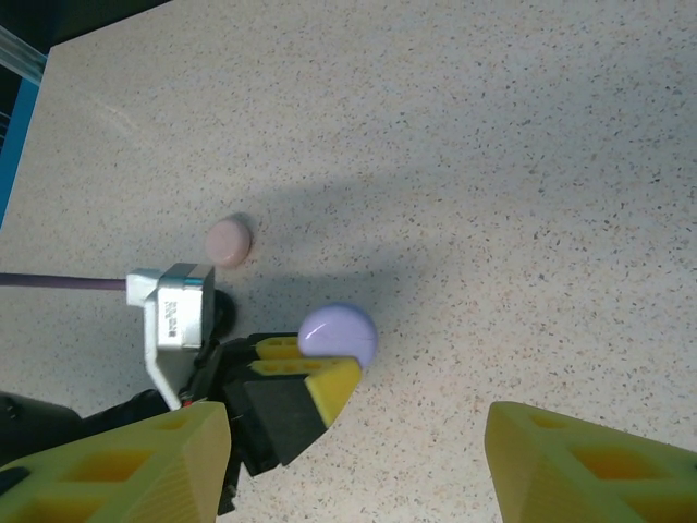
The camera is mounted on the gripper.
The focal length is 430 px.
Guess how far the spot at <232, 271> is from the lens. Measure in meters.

0.423 m

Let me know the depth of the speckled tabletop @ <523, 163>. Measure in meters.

0.336 m

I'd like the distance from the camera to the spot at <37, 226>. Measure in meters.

0.578 m

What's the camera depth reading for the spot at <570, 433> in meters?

0.073 m

